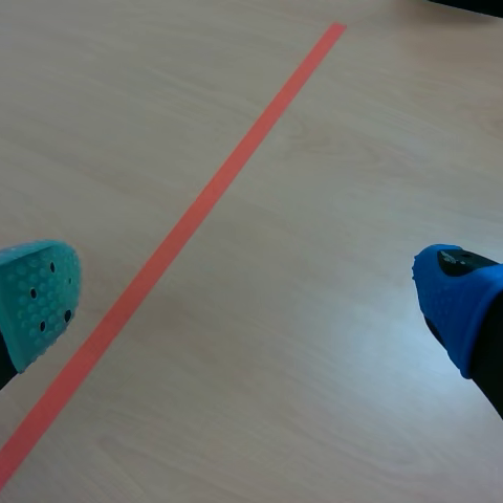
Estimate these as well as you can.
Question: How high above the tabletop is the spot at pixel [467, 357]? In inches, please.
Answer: about 8.9 inches

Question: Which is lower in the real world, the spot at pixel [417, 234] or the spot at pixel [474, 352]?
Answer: the spot at pixel [417, 234]

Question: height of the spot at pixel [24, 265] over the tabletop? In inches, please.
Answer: about 9.7 inches

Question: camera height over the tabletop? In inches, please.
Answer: about 12.7 inches

